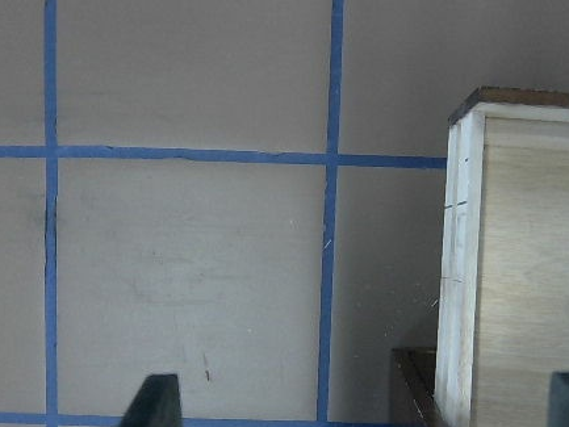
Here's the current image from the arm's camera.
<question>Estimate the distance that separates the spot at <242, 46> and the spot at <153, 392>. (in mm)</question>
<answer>430 millimetres</answer>
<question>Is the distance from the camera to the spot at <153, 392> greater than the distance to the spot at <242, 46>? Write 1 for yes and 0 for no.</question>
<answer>0</answer>
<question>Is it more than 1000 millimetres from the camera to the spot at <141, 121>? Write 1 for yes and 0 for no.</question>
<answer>0</answer>
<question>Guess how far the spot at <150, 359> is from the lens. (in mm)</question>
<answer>542 millimetres</answer>
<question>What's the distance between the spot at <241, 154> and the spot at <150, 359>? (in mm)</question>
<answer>196 millimetres</answer>
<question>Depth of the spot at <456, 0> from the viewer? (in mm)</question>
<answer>513 millimetres</answer>
